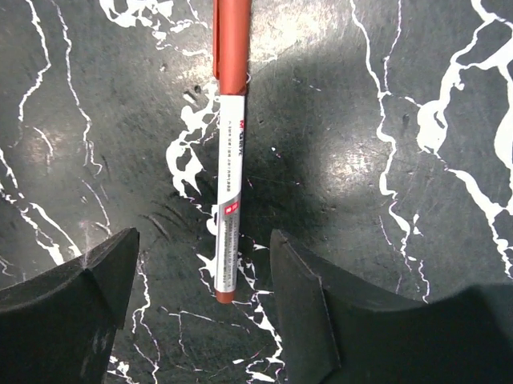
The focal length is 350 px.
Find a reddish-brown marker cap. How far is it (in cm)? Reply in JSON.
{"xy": [235, 62], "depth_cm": 13.7}
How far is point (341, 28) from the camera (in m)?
0.134
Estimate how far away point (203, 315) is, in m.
0.189
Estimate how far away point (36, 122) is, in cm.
16.7
